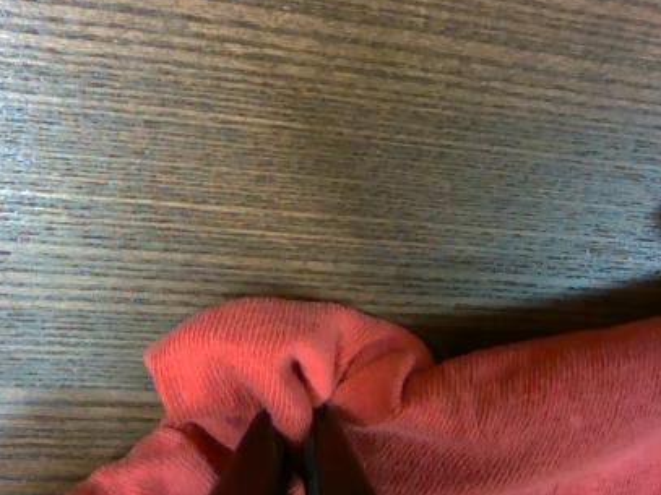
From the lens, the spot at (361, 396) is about 10 cm away.
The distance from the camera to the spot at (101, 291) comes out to 9 cm.
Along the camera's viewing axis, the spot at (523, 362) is 10 cm out.
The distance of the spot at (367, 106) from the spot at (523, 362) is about 6 cm.
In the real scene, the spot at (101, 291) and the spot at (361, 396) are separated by 5 cm, point to point.
